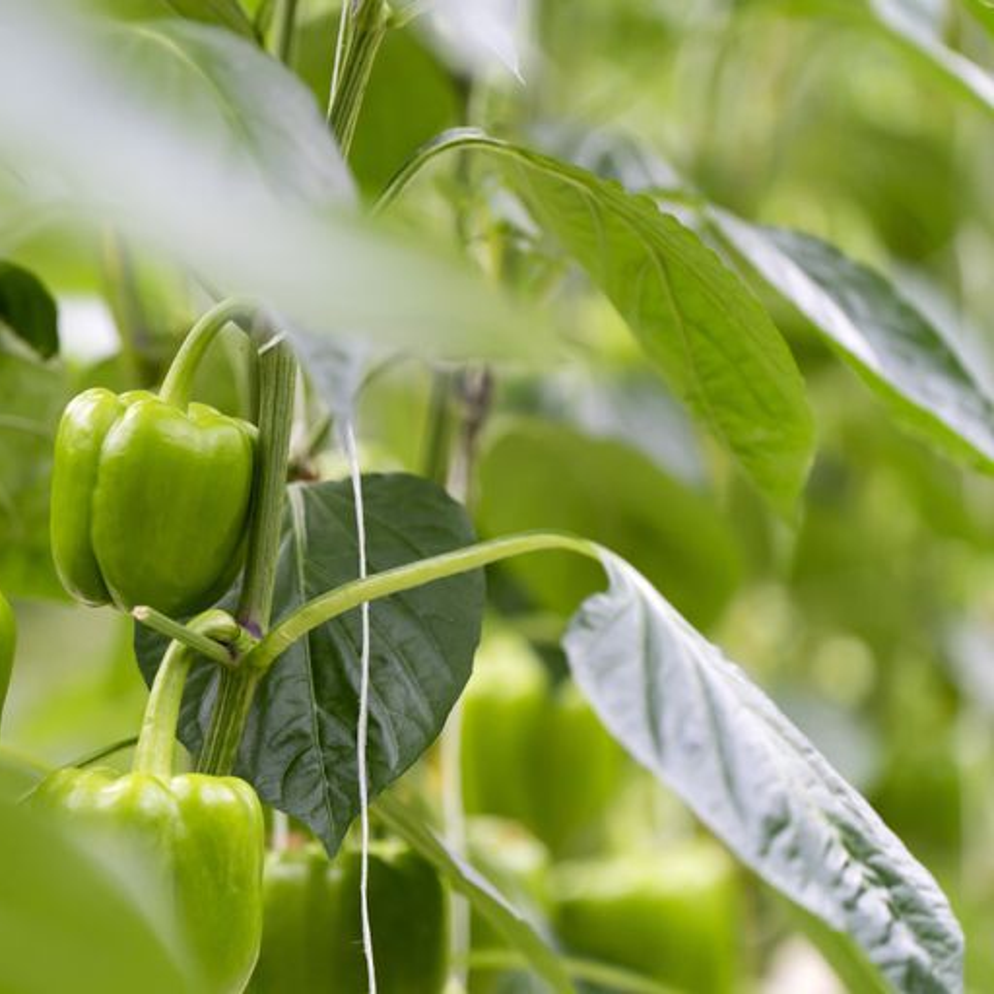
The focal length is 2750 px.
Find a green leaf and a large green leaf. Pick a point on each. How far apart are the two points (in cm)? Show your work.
Green leaf: pixel (331, 653), depth ≈ 106.2 cm
Large green leaf: pixel (680, 315), depth ≈ 111.1 cm
Offset across the image ≈ 19.5 cm
Depth offset = 111.1 - 106.2 = 4.9 cm
Distance = √(offset across the image² + depth offset²) = √(19.5² + 4.9²) = 20.1 cm
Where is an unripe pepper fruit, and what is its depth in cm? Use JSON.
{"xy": [152, 494], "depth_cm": 98.2}
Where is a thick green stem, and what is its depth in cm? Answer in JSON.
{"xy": [404, 583], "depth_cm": 100.5}
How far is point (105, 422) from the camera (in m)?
1.003
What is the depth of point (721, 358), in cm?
112.6
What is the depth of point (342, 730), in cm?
103.3
